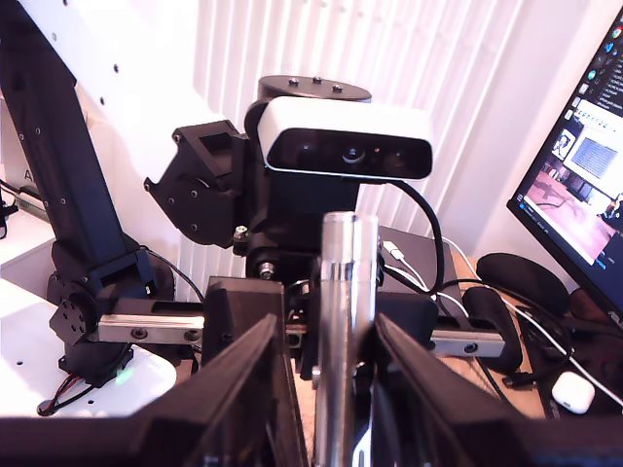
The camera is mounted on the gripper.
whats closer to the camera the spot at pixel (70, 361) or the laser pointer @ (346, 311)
the laser pointer @ (346, 311)
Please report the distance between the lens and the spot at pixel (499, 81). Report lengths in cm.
84.6 centimetres
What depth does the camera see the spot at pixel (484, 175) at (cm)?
93.9 centimetres
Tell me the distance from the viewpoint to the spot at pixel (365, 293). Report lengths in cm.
11.2 centimetres
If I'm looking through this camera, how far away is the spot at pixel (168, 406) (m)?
0.080 metres
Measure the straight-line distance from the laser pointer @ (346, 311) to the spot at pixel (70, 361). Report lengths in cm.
45.2 centimetres
